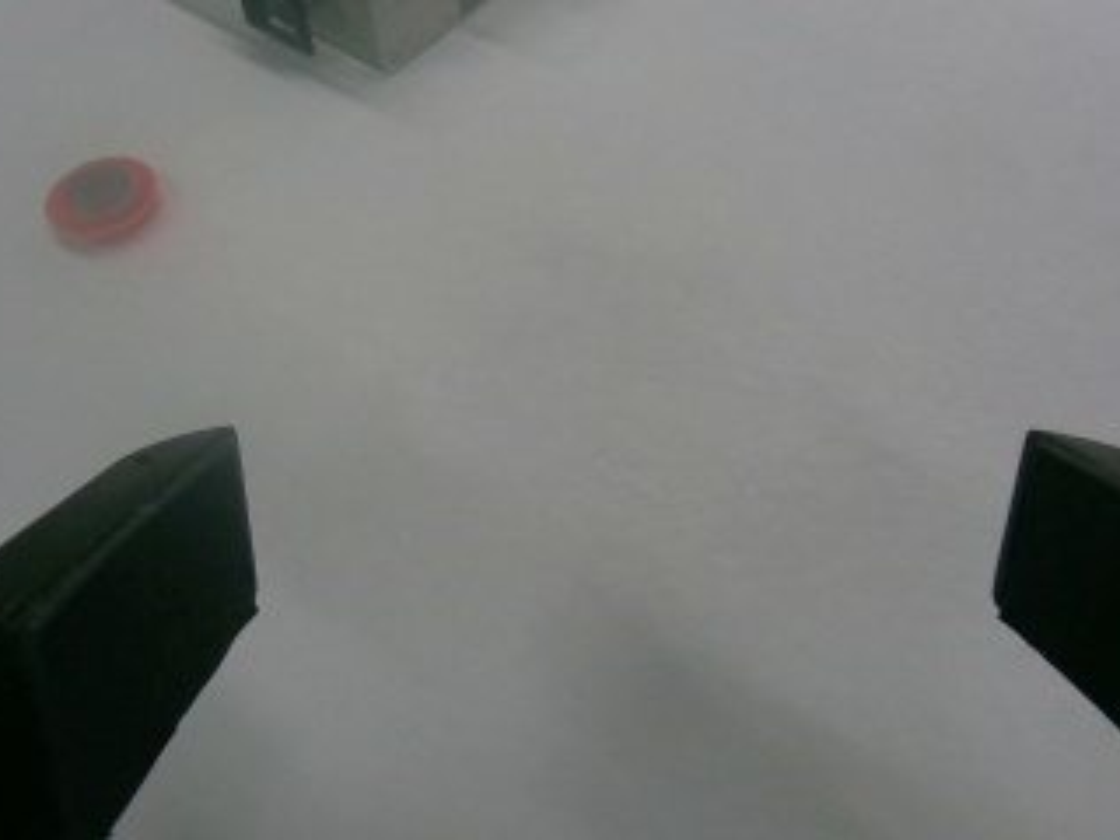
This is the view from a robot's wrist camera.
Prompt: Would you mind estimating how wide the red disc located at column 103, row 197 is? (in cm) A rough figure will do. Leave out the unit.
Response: 3

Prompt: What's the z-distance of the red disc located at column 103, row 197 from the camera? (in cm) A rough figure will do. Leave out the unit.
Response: 21

